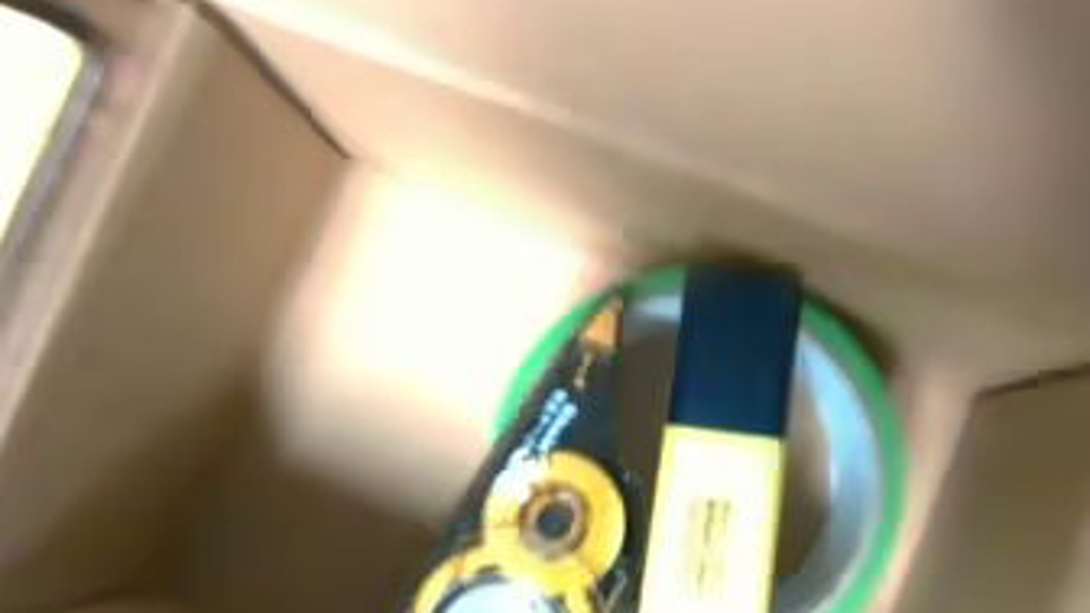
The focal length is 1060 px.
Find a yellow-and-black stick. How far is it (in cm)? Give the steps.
Location: (702, 559)
Opposite edges: (648, 546), (774, 560)
Span in pixels = sqrt((774 - 648)**2 + (560 - 546)**2) = 127 px
Real span ~ 2.6 cm
Depth = focal length * real span / span in pixels = 1060 * 2.6 / 127 = 21.7 cm
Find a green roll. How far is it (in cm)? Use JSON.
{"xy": [848, 439], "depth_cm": 22.9}
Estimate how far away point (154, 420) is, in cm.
24.6
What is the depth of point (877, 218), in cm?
18.8
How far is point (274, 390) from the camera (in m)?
0.29
